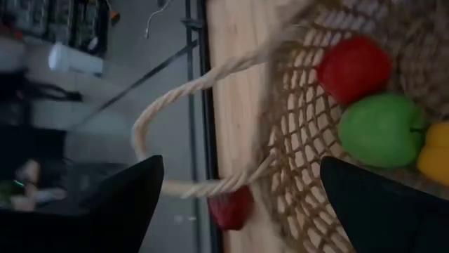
(1) Which way does the basket at (403, 28) travel if it's shoved outward, away from the photo's middle, left or right?
Solution: Right
(2) In a selfie-style mirrored version of this photo, is the basket at (403, 28) on the right side?
Solution: No
